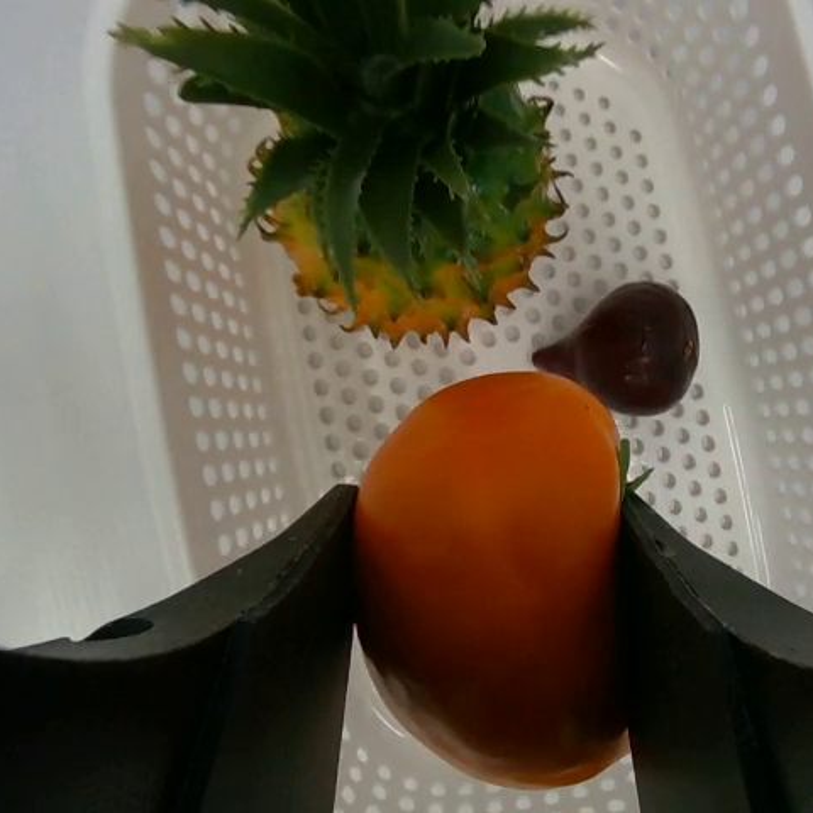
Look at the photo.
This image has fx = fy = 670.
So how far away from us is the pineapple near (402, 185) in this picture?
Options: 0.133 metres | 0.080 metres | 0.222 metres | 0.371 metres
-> 0.133 metres
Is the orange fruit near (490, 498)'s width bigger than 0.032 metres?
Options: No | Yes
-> Yes
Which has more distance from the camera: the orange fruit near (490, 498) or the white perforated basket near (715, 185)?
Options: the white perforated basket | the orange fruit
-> the white perforated basket
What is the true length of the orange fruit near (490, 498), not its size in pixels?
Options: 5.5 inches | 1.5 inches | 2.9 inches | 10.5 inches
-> 2.9 inches
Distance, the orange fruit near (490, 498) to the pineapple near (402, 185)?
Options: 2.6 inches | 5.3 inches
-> 2.6 inches
